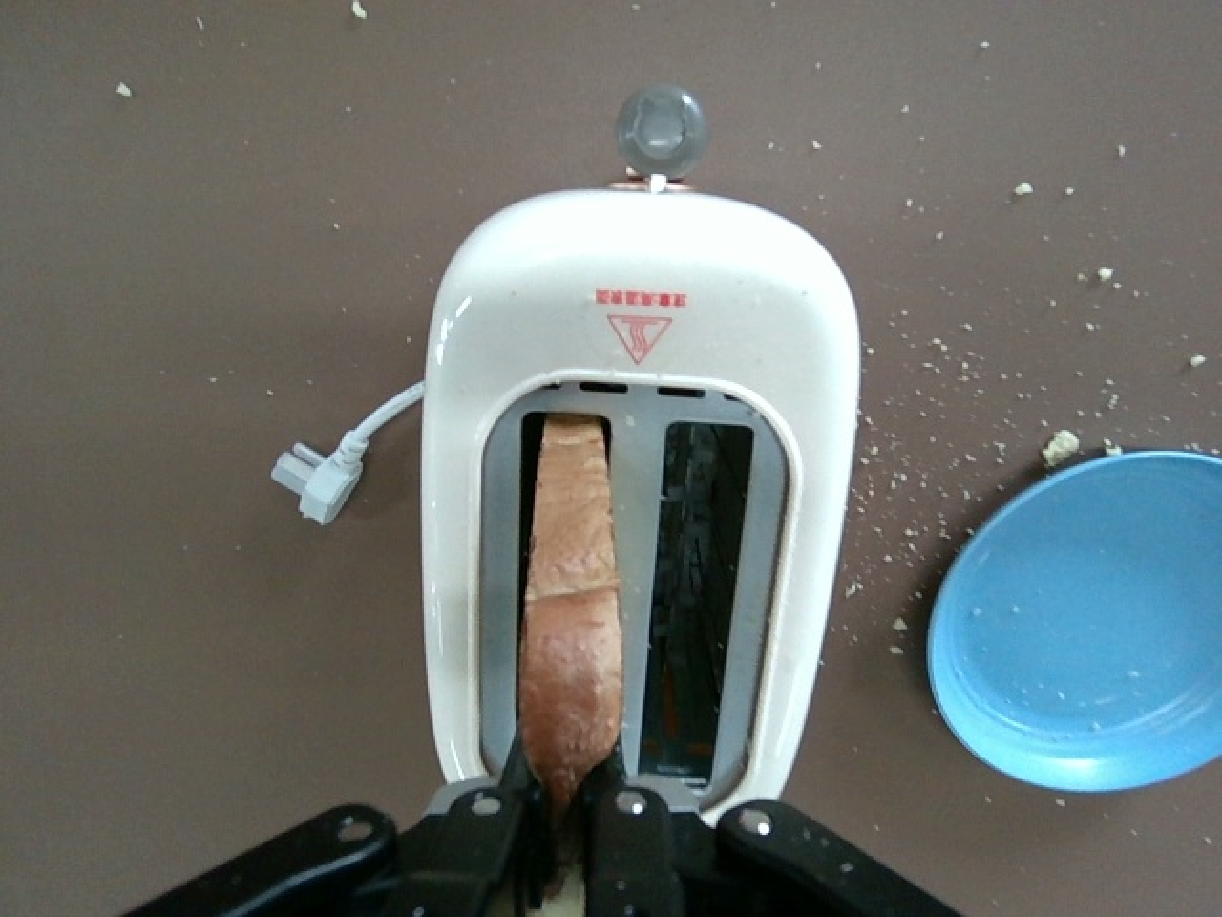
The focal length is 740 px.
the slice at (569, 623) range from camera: 0.164 metres
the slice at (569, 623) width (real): 0.022 metres
